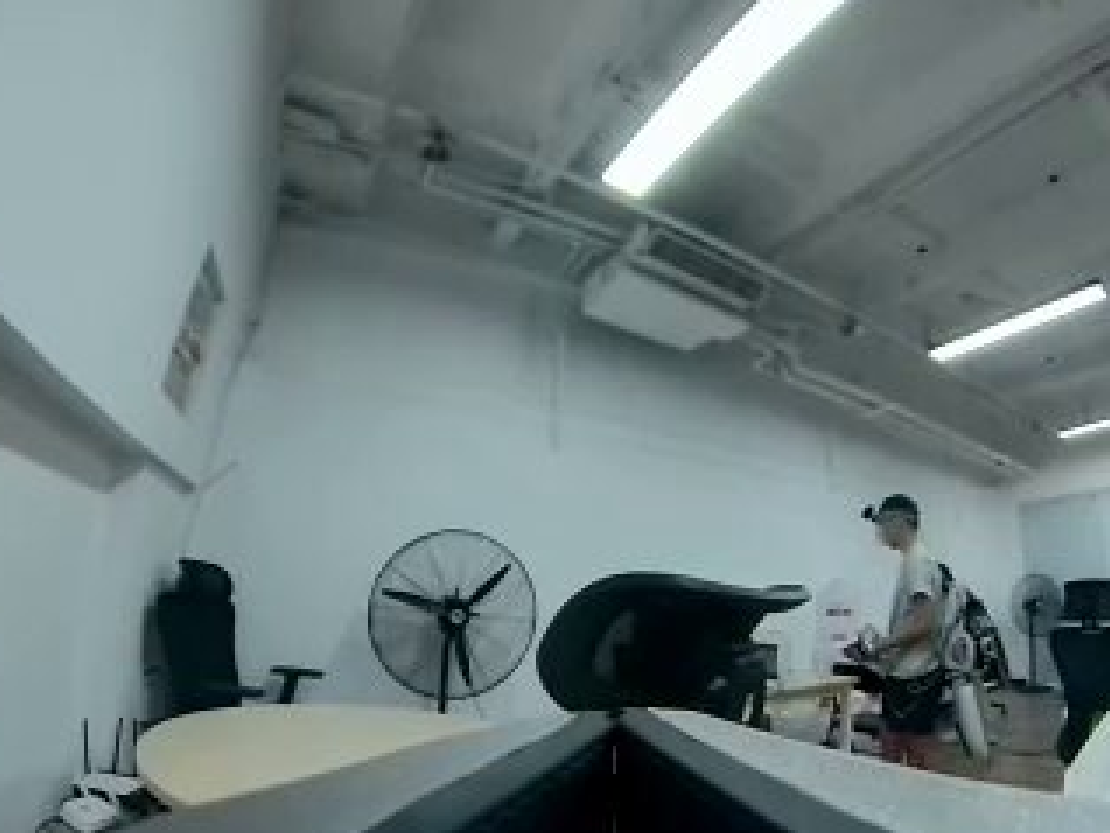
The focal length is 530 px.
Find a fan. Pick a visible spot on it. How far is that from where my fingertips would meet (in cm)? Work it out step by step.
Where the fingertips would meet: at (656, 683), depth ≈ 11.0 cm
Fan: at (453, 596), depth ≈ 231.2 cm
Ahead = object depth - fingertip depth = 231.2 - 11.0 = 220.2 cm
Right of the fingertips ≈ -77.2 cm
Down from the fingertips ≈ 66.4 cm
Distance = √(ahead² + right² + down²) = √(220.2² + (-77.2)² + 66.4²) = 242.6 cm
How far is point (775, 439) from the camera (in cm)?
414.5
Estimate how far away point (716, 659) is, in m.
0.49
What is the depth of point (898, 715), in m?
2.13
